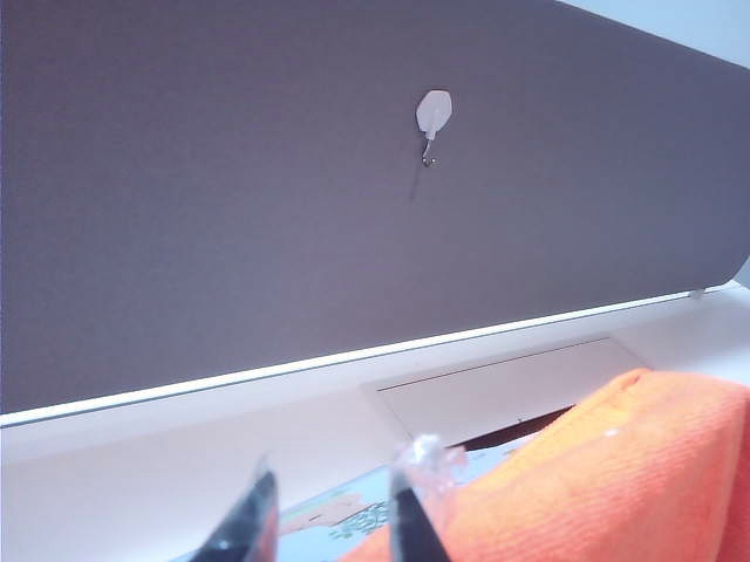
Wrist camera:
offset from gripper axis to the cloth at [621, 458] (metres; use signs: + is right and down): [0.080, 0.045]
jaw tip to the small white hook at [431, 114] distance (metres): 0.342
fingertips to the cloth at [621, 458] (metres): 0.105
